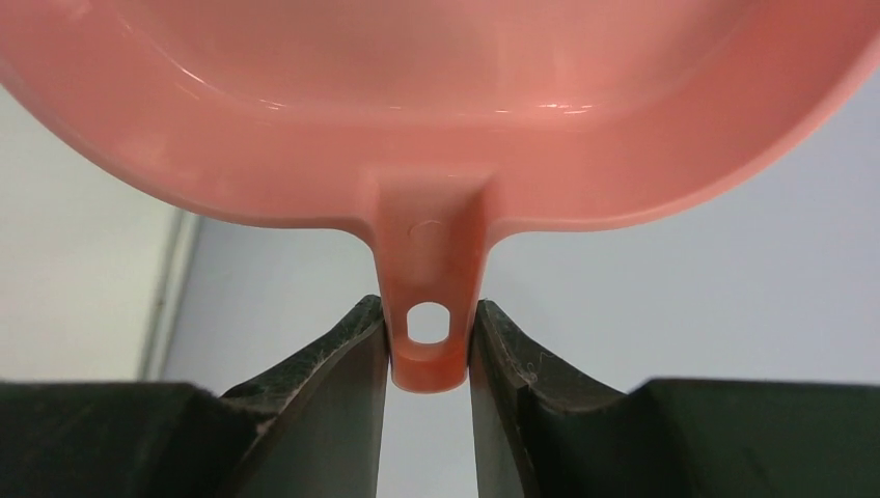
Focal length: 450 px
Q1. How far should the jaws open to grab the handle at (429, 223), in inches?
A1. 1 in

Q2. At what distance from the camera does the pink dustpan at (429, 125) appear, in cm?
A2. 11 cm

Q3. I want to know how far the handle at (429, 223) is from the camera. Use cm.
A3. 11 cm

